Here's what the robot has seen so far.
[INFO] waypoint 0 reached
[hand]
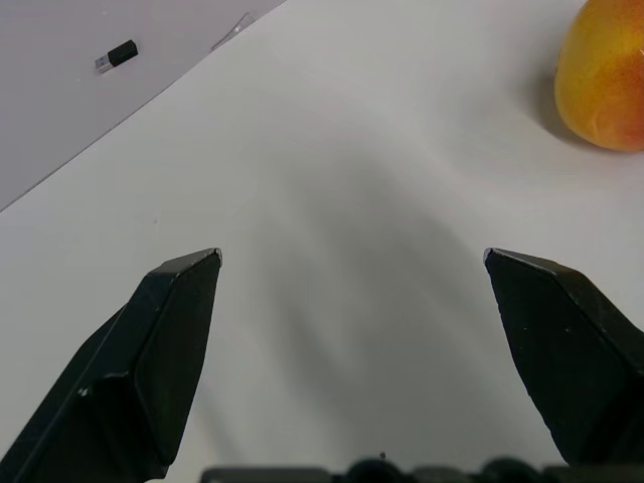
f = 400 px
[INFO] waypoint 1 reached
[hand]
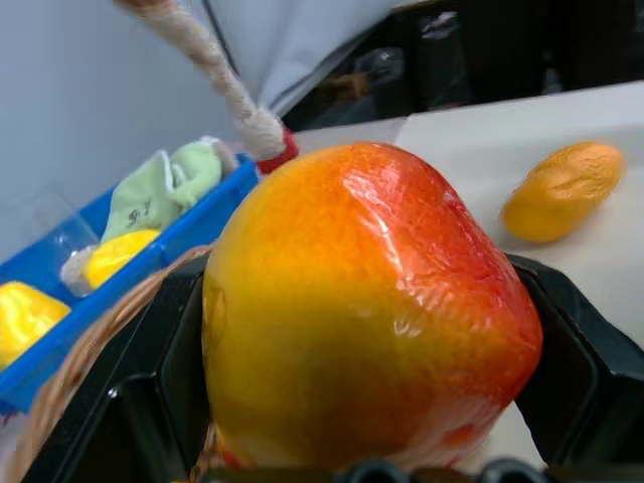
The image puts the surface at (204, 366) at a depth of 7.2 cm.
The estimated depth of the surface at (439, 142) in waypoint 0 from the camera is 20.7 cm.
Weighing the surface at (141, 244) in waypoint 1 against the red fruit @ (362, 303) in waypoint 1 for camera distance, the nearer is the red fruit @ (362, 303) in waypoint 1.
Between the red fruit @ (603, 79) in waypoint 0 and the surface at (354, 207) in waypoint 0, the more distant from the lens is the surface at (354, 207) in waypoint 0.
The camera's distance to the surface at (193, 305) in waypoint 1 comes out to 7.3 cm.
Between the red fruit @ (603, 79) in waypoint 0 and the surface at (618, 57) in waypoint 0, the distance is 0.8 cm.
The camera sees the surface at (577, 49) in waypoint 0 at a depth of 15.8 cm.
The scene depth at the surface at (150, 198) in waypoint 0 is 25.3 cm.
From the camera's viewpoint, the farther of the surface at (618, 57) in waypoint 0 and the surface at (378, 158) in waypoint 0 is the surface at (378, 158) in waypoint 0.
